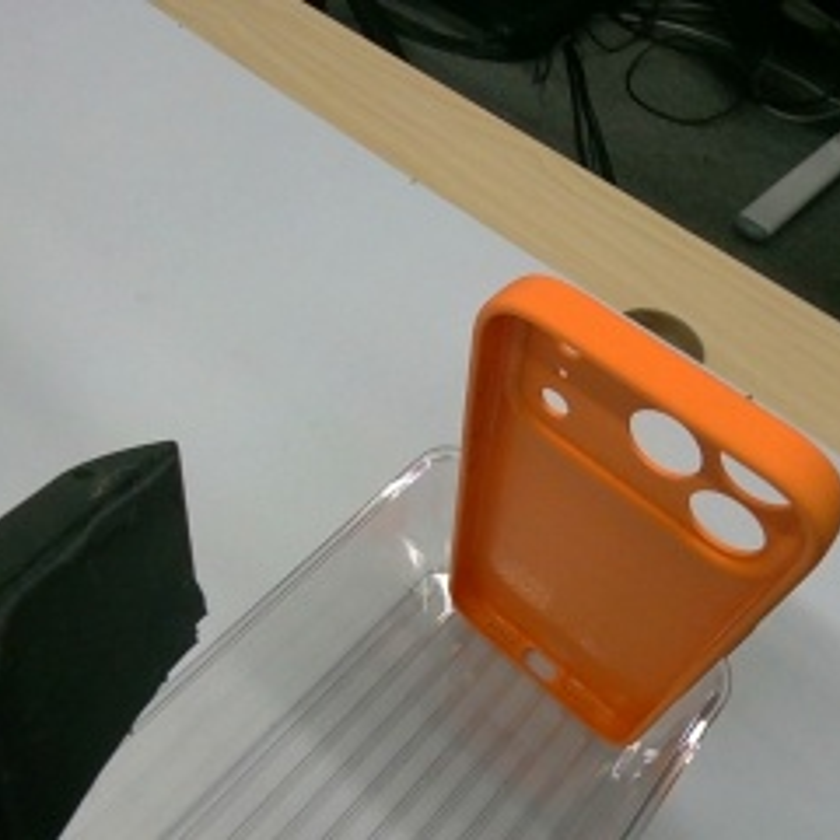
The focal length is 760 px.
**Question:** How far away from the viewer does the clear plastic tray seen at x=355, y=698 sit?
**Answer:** around 0.243m

